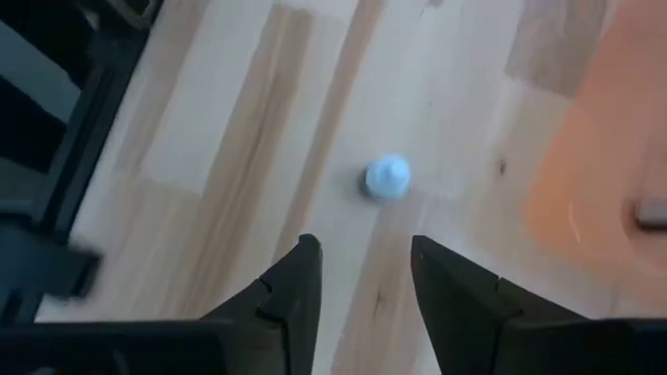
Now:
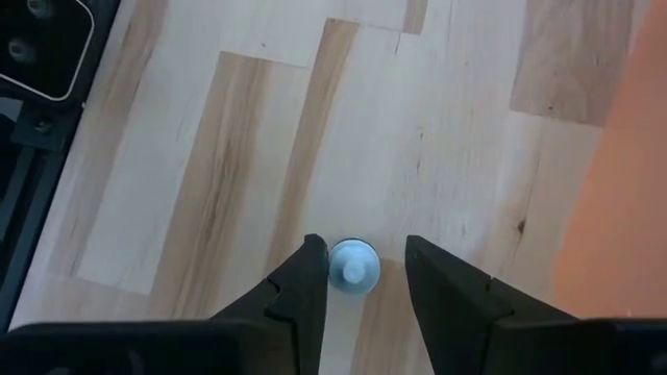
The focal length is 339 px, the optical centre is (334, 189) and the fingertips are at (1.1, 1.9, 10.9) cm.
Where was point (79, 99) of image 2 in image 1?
[148, 25]
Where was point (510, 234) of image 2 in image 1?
[494, 170]
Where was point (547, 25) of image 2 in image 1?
[541, 11]
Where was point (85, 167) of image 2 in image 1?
[149, 87]
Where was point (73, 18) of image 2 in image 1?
out of view
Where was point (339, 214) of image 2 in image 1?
[365, 143]
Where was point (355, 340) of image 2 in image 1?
[371, 232]
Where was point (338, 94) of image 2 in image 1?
[369, 47]
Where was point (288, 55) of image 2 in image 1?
[329, 10]
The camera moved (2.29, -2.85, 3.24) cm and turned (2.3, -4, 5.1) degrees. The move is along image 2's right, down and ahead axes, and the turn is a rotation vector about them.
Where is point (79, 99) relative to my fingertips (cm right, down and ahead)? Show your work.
In image 1: (148, 25)
Lens distortion: small
With the camera's turn undone = (148, 25) rotated by (-2.3, 4, -5.1) degrees = (168, 62)
Parallax in x = 168 - 79 = 89 px
Pixels from centre = 168 - 334 = -166 px
Depth = (focal length * move right - pixels from centre * move ahead) / parallax = (339 * 2.29 - (-166) * 3.24) / 89 = (776.31 - (-537.84)) / 89 = 1314.15 / 89 = 14.8 cm
Right of the camera = (x - centre x) * depth / focal length = (79 - 334) * 14.8 / 339 = -11.1 cm
Down from the camera = (y - centre y) * depth / focal length = (99 - 189) * 14.8 / 339 = -3.9 cm
From the fingertips = (right, down, depth) - fingertips = (-11.1, -3.9, 14.8) - (1.1, 1.9, 10.9) = (-12.2, -5.8, 3.9) cm
Would the fingertips close on that exact spot? no
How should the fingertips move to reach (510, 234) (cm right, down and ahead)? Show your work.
In image 1: (494, 170)
Lens distortion: small
With the camera's turn undone = (494, 170) rotated by (-2.3, 4, -5.1) degrees = (522, 167)
Parallax in y = 167 - 234 = -67 px
Pixels from centre = 167 - 189 = -22 px
Depth = (focal length * move down - pixels from centre * move ahead) / parallax = (339 * (-2.85) - (-22) * 3.24) / (-67) = (-966.15 - (-71.28)) / (-67) = -894.87 / (-67) = 13.4 cm
Right of the camera = (x - centre x) * depth / focal length = (510 - 334) * 13.4 / 339 = 7.0 cm
Down from the camera = (y - centre y) * depth / focal length = (234 - 189) * 13.4 / 339 = 1.8 cm
From the fingertips = (right, down, depth) - fingertips = (7.0, 1.8, 13.4) - (1.1, 1.9, 10.9) = (5.9, -0.1, 2.5) cm
Would the fingertips close on that exact spot? no
